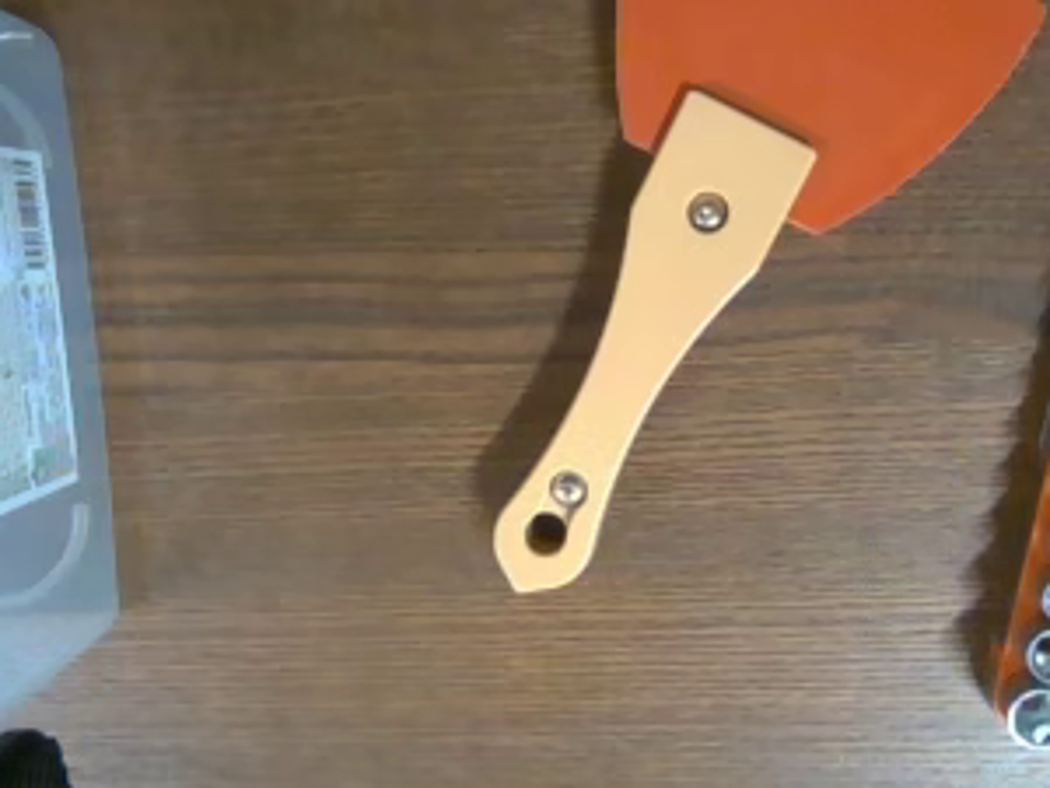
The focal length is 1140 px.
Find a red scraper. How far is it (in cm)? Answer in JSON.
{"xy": [820, 43], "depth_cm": 26.8}
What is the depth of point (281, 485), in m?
0.305
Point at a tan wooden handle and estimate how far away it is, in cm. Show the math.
Location: (722, 187)
Opposite edges: (519, 591), (753, 121)
Apparent span = √((753 − 519)² + (591 − 121)²) = 525 px
Real span ≈ 12.9 cm
Distance = focal length × real span ÷ apparent span = 1140 × 12.9 ÷ 525 = 28.0 cm
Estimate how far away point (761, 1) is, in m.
0.268
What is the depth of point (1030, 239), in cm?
28.3
